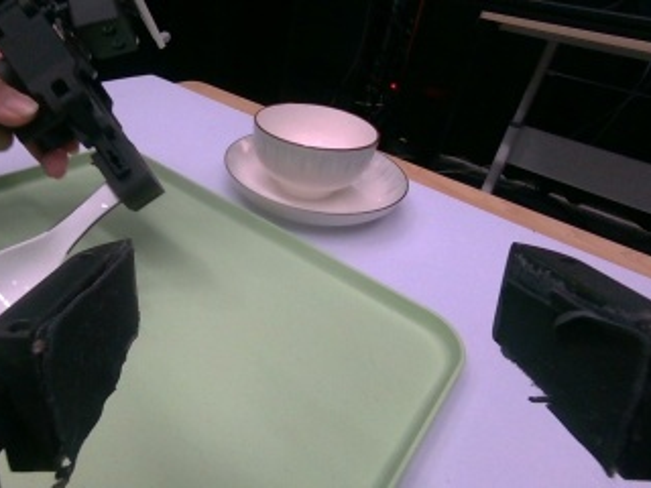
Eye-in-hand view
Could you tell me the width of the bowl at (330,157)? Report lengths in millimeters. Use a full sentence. To grasp the bowl at (330,157), the gripper must open about 102 mm.
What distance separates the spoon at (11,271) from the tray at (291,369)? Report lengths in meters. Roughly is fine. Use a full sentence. Measured in 3D, the distance from the spoon at (11,271) to the tray at (291,369) is 0.18 m.
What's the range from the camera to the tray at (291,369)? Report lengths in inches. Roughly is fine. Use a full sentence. Relative to the camera, the tray at (291,369) sits at a depth of 10 in.
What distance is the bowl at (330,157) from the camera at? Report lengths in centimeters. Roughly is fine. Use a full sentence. Seen from the camera, the bowl at (330,157) lies at a depth of 36 cm.
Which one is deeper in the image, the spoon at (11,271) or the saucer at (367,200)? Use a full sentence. Between the saucer at (367,200) and the spoon at (11,271), the more distant from the lens is the saucer.
